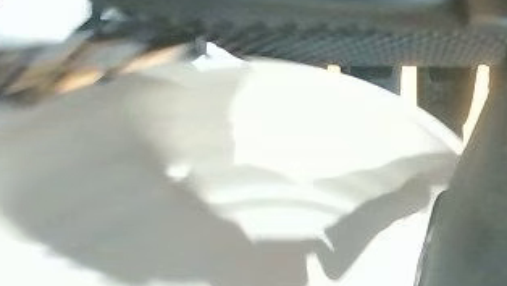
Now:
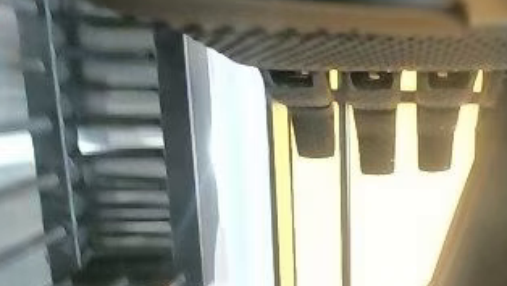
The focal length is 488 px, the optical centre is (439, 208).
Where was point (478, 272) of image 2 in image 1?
on the gripper
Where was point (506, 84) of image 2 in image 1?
on the gripper
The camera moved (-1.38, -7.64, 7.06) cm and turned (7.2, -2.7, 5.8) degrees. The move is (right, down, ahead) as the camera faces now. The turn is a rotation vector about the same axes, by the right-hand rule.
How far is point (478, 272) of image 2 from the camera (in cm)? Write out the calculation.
Match in image 1: it moves with the camera, so can't triangulate
Depth by eye ≈ 6.0 cm
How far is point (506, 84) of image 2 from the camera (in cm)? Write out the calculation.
Match in image 1: it moves with the camera, so can't triangulate
Depth by eye ≈ 6.0 cm
